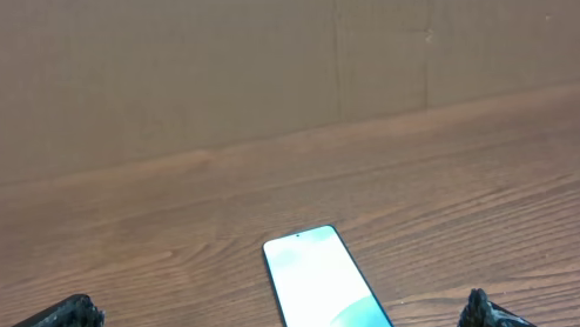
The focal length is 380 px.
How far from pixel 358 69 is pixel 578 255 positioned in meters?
0.394

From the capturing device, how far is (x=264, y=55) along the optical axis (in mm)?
585

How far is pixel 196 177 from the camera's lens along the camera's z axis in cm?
54.1

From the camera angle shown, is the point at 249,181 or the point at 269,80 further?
the point at 269,80

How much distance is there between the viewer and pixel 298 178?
0.502 metres

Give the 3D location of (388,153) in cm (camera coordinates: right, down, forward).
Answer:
(13.5, -1.3, 52.9)

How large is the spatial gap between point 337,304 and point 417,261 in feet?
0.295

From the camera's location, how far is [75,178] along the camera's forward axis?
596mm

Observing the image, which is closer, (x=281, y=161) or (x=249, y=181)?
(x=249, y=181)

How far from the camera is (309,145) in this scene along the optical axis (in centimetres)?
58.7

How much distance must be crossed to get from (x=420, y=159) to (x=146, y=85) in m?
0.411

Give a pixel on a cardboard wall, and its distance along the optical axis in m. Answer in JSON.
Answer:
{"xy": [261, 51], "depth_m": 0.581}

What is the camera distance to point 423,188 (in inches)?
17.39

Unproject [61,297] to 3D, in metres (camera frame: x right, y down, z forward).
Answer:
(-0.223, 0.130, 0.359)

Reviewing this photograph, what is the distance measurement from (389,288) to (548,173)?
0.259 meters

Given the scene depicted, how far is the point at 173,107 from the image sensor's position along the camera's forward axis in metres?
0.597

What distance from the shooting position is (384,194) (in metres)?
0.440

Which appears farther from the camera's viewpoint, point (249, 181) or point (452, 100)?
point (452, 100)
